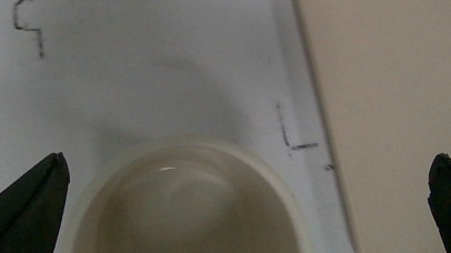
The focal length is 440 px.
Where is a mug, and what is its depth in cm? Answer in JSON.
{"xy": [190, 236], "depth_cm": 24.1}
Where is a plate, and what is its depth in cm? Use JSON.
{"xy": [444, 103], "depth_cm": 27.9}
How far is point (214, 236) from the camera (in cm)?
24.2
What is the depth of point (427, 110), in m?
0.276
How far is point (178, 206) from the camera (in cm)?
24.4
